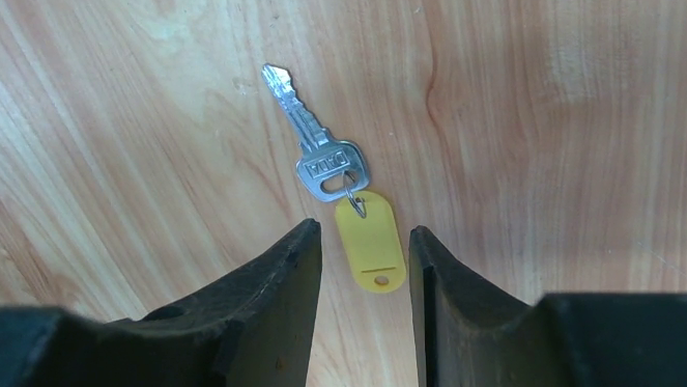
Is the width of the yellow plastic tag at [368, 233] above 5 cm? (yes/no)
no
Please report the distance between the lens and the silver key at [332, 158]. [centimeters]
15.9 cm
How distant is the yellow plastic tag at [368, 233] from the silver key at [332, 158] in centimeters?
3.5 cm
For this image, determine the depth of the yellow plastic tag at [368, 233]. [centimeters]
17.4 cm
